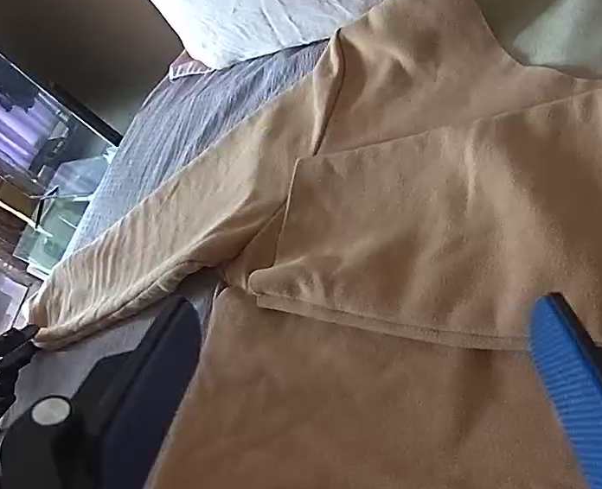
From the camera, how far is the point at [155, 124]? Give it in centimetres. 55.9 cm
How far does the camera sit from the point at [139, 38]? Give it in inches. 33.5 in
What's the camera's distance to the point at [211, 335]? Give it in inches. 11.7 in
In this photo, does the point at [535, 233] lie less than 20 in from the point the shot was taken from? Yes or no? yes
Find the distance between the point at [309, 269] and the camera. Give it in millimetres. 273 mm
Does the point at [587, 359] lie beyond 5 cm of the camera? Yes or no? yes
